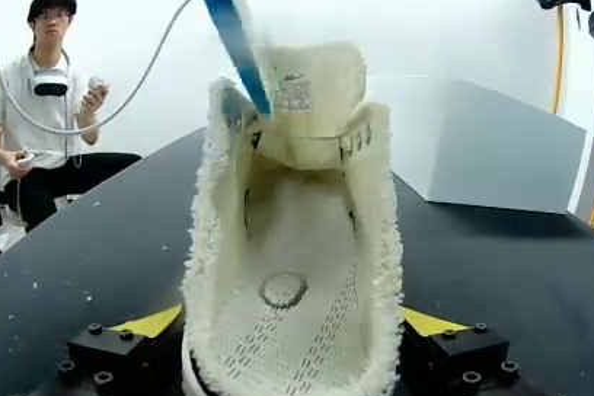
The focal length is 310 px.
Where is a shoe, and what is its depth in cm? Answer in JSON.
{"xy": [293, 275], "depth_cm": 15.2}
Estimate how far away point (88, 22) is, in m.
1.118
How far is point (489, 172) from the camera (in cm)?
30.8
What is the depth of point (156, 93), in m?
1.310
